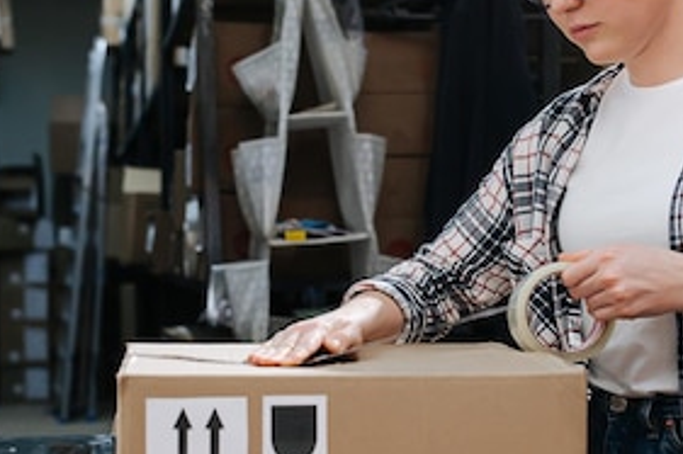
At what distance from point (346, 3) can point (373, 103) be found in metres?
0.23

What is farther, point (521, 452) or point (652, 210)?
point (652, 210)

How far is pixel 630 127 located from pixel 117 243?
598 centimetres

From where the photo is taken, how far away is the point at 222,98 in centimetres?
311

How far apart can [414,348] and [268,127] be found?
71.5 inches

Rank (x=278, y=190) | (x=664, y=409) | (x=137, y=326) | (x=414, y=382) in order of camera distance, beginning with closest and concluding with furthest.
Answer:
(x=414, y=382)
(x=664, y=409)
(x=278, y=190)
(x=137, y=326)

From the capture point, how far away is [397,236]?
305 cm

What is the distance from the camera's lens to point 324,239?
9.31 feet

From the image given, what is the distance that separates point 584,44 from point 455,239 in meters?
0.27

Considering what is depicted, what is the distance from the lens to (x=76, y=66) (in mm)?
9916

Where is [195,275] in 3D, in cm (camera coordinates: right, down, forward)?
(-38, 13, 354)

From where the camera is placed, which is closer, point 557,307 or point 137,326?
point 557,307

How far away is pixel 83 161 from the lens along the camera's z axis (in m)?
8.41

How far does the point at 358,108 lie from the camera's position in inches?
119

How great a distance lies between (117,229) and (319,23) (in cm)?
458

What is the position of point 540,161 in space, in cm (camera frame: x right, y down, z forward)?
(21, -7, 144)

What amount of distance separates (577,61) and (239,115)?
81 cm

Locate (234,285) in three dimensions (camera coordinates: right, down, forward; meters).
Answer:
(-0.22, 0.12, 2.80)

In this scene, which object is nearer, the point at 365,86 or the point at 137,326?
the point at 365,86

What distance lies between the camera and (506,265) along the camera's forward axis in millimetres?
1500

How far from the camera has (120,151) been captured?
803 cm

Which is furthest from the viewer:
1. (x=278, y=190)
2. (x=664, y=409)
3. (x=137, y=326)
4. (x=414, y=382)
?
(x=137, y=326)

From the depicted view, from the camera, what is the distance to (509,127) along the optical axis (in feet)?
8.94
